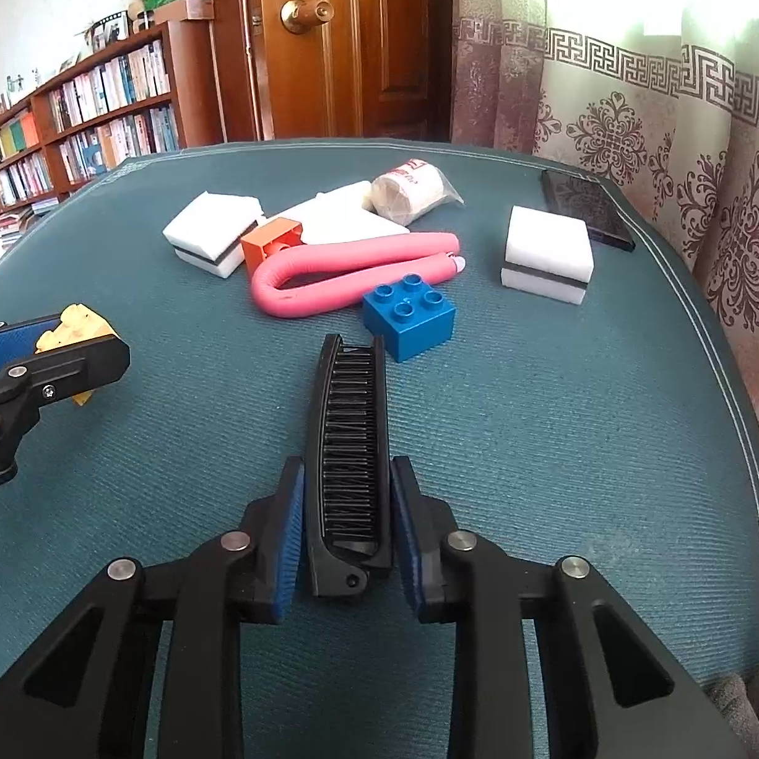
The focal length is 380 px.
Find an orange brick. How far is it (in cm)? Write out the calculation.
Pixel: (273, 243)
Edges: (244, 259), (300, 222)
Size in pixels = √((300 − 244)² + (259 − 222)²) = 67 px
Physical size ≈ 3.7 cm
Depth = focal length × physical size / size in pixels = 380 × 3.7 / 67 = 21.0 cm
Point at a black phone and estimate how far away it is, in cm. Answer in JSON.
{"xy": [585, 209], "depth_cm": 27.2}
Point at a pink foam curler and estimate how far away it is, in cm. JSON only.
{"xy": [350, 277], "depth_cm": 18.6}
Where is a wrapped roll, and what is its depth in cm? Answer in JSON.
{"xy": [409, 190], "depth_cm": 21.7}
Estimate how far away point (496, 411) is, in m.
0.15
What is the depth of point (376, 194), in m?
0.23
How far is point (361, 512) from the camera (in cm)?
10.9
